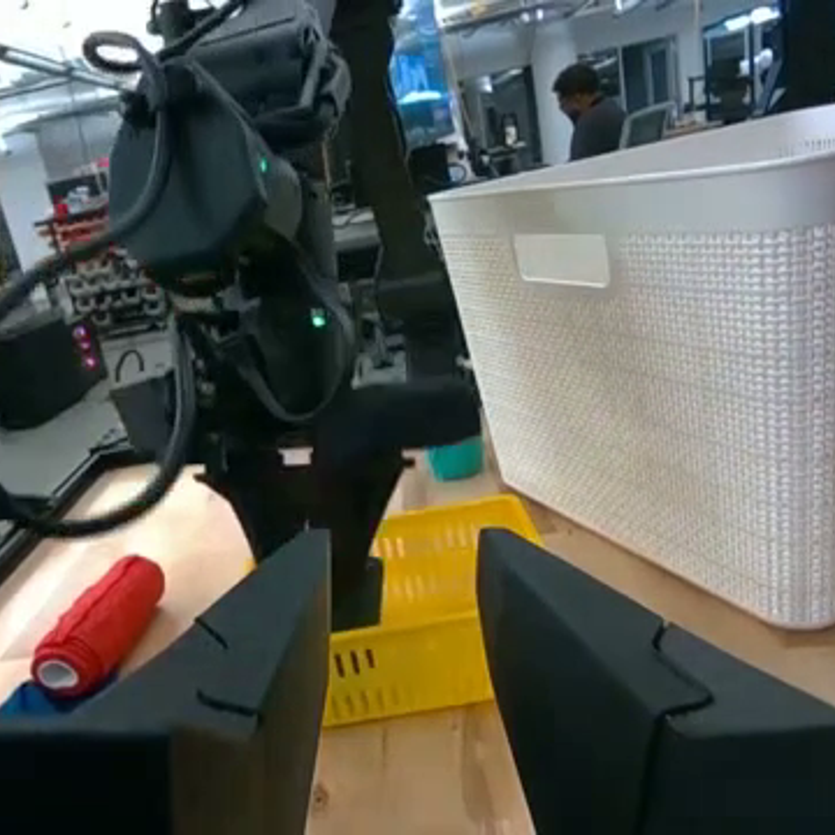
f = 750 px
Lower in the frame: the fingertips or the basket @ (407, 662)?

The basket @ (407, 662) is lower in the frame.

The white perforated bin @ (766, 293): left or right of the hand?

It's right for the white perforated bin @ (766, 293).

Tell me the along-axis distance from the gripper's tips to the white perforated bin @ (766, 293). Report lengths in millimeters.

Still 191 millimetres.

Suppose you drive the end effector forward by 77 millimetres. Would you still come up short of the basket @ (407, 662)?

yes

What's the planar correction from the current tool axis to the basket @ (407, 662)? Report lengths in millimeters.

You'd move 20 millimetres right and 158 millimetres down.

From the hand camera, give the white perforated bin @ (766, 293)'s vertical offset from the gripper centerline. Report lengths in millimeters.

You need 5 millimetres up.

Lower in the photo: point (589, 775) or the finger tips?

Point (589, 775) is lower in the photo.

